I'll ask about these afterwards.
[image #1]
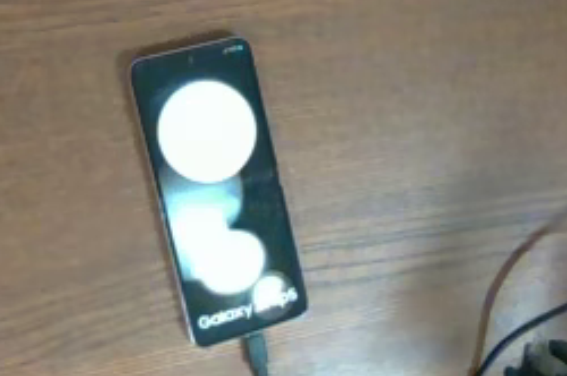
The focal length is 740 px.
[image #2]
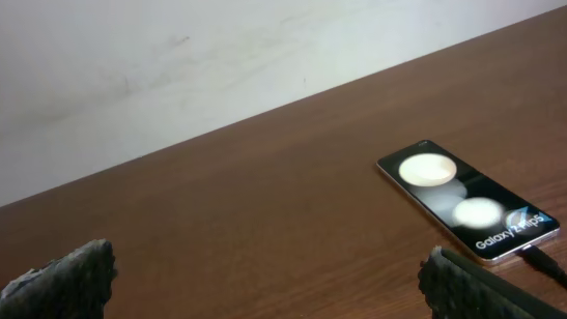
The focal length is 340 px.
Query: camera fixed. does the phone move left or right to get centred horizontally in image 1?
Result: right
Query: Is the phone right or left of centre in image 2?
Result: right
